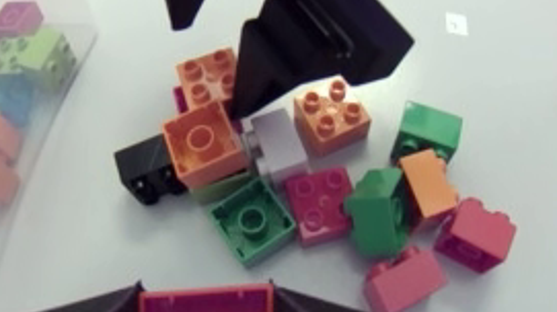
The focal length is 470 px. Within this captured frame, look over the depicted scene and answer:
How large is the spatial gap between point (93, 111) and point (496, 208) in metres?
0.249

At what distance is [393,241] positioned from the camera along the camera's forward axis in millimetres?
204

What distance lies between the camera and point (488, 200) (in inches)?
9.50

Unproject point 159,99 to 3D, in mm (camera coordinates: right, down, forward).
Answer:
(-73, -35, 280)

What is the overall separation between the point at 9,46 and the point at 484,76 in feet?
0.917

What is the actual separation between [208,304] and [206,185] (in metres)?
0.119

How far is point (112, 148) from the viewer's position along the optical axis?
0.876 ft

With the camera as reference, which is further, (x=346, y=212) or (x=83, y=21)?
(x=83, y=21)

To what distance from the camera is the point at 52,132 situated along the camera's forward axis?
27.5 centimetres

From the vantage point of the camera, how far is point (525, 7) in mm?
300

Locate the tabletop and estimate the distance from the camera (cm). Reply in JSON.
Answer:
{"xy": [553, 64], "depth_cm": 27.7}

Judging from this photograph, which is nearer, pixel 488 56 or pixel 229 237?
pixel 229 237

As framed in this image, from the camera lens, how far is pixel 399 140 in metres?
0.233

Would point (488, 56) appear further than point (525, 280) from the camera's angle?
Yes

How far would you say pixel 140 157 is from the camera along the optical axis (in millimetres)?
228

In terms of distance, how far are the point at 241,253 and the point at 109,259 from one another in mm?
75

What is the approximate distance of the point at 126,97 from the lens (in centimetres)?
28.2

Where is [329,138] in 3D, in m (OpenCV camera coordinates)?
(0.027, -0.009, 0.242)
